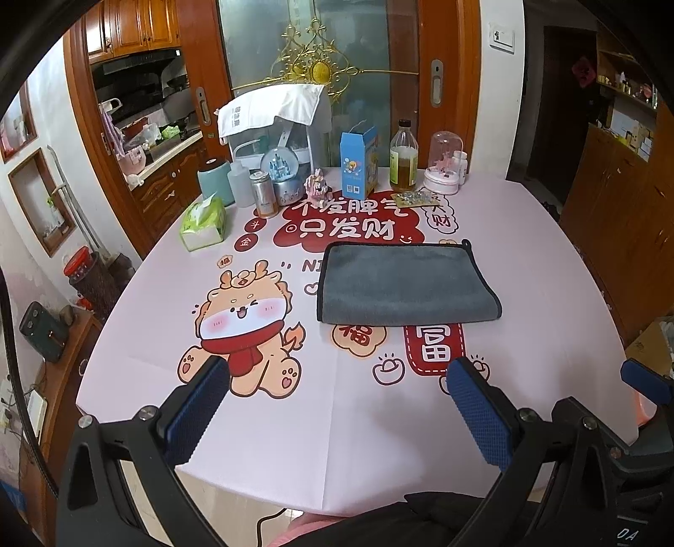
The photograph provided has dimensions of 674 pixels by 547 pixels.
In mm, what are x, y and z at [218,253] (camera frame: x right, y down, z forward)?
(-263, -72, 540)

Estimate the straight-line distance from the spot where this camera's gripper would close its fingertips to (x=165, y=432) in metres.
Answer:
0.090

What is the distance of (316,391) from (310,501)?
15.2cm

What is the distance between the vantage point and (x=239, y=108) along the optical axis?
552 mm

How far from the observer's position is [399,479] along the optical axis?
23.8cm

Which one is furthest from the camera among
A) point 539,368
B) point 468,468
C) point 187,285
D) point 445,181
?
point 445,181

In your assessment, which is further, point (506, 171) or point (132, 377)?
point (506, 171)

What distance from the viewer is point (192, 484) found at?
23.1 centimetres

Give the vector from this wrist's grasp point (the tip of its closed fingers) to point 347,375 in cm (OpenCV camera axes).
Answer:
(1.7, 8.9, 20.8)

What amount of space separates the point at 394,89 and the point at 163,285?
84.6 cm

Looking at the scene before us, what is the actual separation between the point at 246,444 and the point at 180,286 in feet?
1.177

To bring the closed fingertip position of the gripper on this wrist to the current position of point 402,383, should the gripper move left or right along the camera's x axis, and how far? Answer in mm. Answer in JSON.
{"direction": "right", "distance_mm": 90}

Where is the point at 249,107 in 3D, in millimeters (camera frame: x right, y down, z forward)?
(-230, -476, 546)

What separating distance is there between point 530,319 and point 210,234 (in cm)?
68.2

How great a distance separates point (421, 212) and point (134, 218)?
1420mm

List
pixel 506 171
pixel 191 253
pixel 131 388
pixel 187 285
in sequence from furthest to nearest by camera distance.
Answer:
pixel 506 171 → pixel 191 253 → pixel 187 285 → pixel 131 388

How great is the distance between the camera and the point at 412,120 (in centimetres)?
68.3

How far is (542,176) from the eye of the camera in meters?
2.235

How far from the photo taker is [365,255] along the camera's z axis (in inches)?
18.87

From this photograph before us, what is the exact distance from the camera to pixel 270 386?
13.17 inches

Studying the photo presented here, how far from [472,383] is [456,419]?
0.848ft

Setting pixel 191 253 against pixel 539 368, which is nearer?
pixel 539 368

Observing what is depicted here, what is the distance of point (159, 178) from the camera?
1.272 meters

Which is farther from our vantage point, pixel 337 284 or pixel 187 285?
pixel 187 285

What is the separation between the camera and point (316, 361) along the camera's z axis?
35.7 cm

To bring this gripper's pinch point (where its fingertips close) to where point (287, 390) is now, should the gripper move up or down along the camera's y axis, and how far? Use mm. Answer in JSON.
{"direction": "down", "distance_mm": 108}

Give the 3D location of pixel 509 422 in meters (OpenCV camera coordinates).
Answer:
(0.056, 0.044, 0.061)
